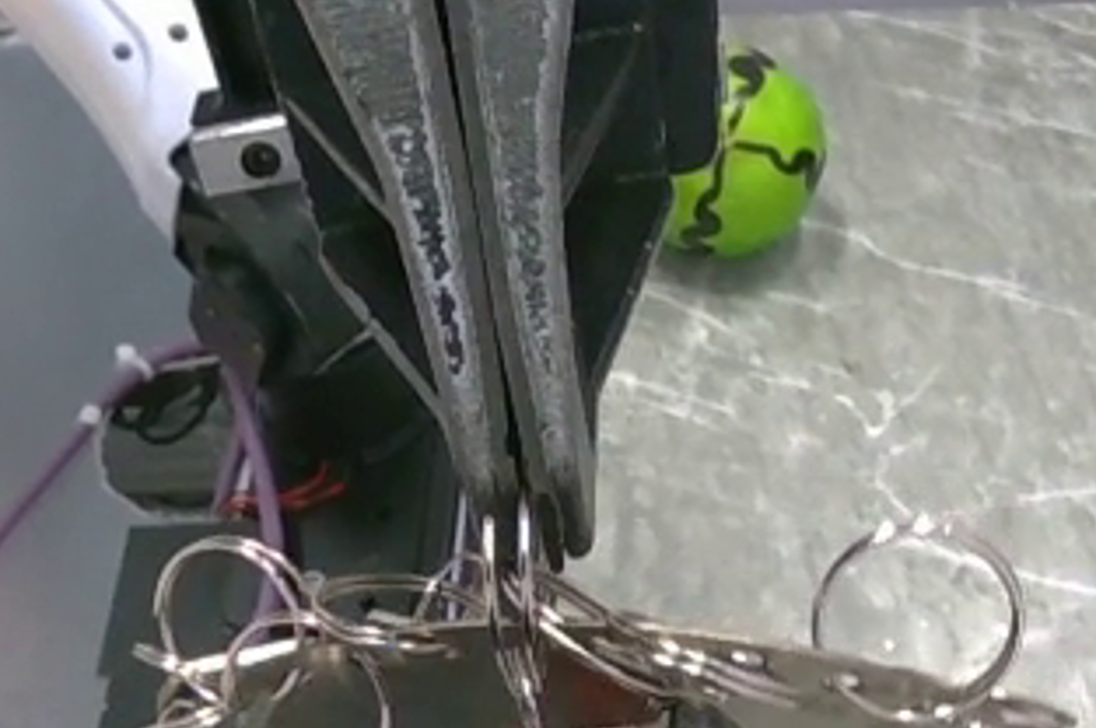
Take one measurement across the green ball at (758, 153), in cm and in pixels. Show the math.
True size ≈ 7.4 cm
Edges: (719, 255), (790, 72)
Apparent size = √((790 − 719)² + (255 − 72)²) = 196 px
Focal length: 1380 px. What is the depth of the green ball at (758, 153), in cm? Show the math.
Distance from the camera = focal length × true size ÷ apparent size = 1380 × 7.4 ÷ 196 = 52.1 cm
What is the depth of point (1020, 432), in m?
0.521
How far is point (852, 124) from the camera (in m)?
0.626
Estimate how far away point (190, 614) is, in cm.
50.9
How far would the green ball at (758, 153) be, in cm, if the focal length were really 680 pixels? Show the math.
Distance from the camera = focal length × true size ÷ apparent size = 680 × 7.4 ÷ 196 = 25.7 cm
